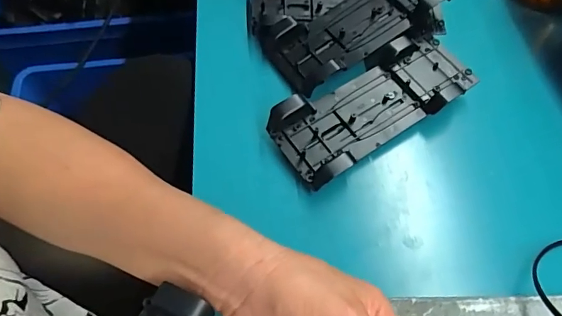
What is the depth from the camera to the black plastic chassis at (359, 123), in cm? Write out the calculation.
Edges: (285, 159), (449, 53)
Actual size across the view ≈ 17.5 cm
Size in the image = √((449 − 285)² + (159 − 53)²) = 195 px
Focal length ≈ 430 px
Depth = focal length × actual size ÷ size in the image = 430 × 17.5 ÷ 195 = 38.6 cm
